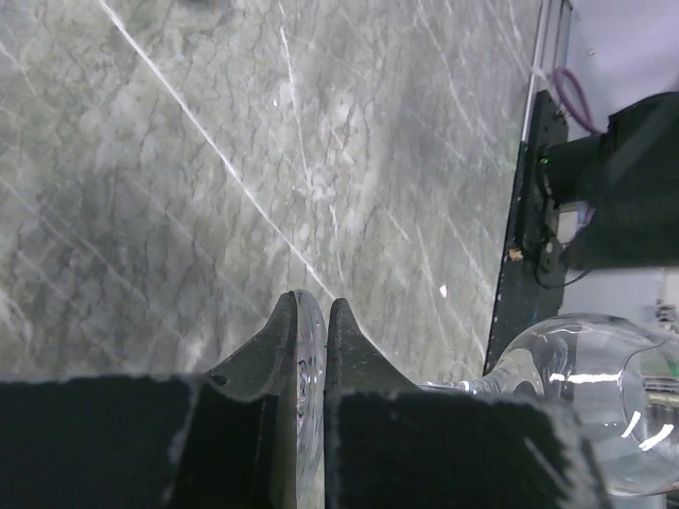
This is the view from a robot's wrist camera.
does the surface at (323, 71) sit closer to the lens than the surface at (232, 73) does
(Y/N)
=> N.
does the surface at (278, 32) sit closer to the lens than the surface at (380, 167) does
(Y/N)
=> Y.
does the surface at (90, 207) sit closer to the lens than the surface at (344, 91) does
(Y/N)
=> Y.
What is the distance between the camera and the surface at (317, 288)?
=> The camera sees the surface at (317, 288) at a depth of 23.9 centimeters.
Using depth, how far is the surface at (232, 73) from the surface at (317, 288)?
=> The Euclidean distance from the surface at (232, 73) to the surface at (317, 288) measures 12.4 centimeters.
